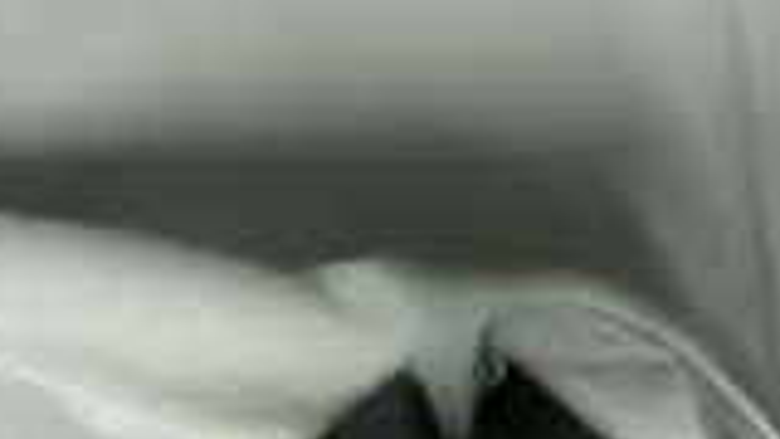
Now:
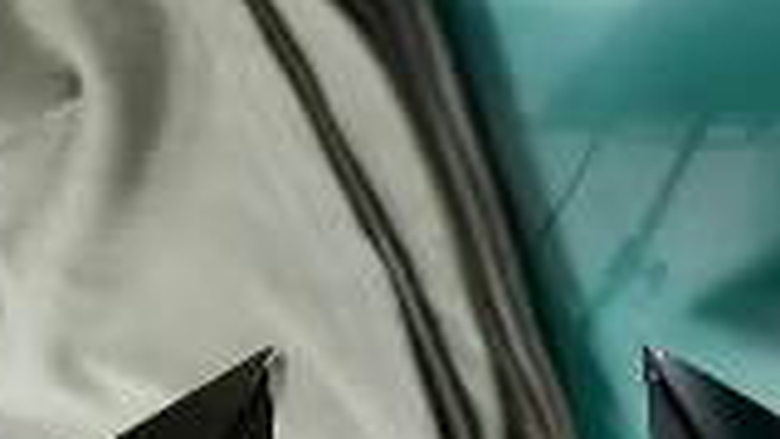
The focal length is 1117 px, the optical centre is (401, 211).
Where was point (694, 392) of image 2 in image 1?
on the gripper
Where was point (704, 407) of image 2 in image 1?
on the gripper
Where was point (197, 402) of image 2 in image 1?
on the gripper
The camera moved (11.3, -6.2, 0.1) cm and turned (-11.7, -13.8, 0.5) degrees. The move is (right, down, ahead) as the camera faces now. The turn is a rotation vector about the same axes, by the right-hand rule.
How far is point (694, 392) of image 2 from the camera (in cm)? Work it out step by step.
Match in image 1: it moves with the camera, so can't triangulate
Depth ≈ 15.3 cm
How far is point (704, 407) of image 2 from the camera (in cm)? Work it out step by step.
Match in image 1: it moves with the camera, so can't triangulate
Depth ≈ 14.8 cm
